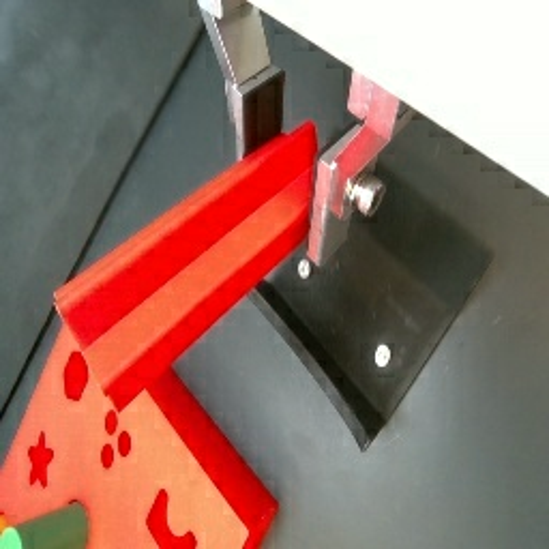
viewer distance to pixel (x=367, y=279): 9.7 inches.
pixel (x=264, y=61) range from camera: 5.4 inches.
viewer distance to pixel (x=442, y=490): 8.4 inches.
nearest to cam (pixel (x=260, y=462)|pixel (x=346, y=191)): Pixel (x=346, y=191).
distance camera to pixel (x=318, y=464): 9.8 inches.
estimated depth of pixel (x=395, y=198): 9.6 inches.
